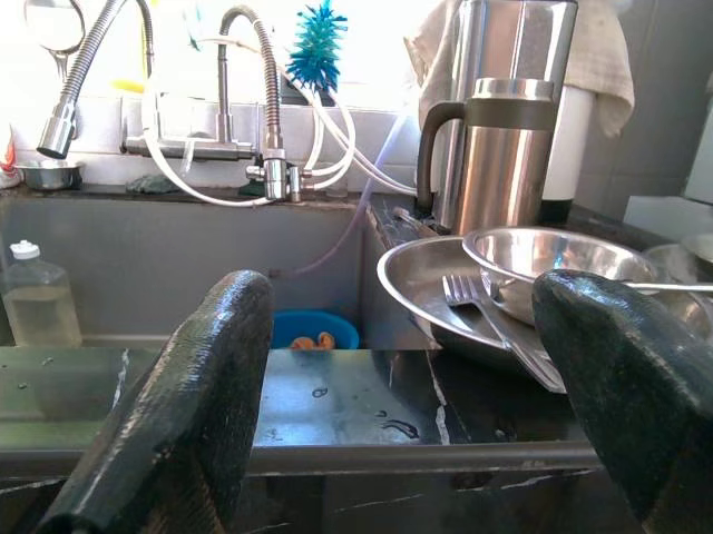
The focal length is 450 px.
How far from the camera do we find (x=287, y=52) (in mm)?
481

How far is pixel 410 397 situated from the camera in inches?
8.09

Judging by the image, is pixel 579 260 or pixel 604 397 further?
pixel 579 260

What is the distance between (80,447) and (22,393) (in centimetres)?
4.7

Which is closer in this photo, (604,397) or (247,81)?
(604,397)

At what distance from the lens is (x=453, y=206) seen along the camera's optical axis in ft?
1.512

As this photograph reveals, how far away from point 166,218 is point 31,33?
29.7cm

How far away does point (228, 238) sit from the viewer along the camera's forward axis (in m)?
0.637

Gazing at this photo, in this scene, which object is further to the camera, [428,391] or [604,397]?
[428,391]

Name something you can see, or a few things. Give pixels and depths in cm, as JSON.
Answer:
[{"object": "fork", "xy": [465, 294], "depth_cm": 30.8}]

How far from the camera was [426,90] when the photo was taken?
0.521 meters

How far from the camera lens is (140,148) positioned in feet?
1.981

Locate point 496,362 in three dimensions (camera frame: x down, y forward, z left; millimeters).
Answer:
(51, 221, -70)

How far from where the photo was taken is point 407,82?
0.630 meters

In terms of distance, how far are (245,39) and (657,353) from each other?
24.12 inches

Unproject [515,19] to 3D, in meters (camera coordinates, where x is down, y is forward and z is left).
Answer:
(-0.219, 0.409, -0.147)

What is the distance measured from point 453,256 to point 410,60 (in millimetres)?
335

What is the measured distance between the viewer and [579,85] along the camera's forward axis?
52.7 centimetres
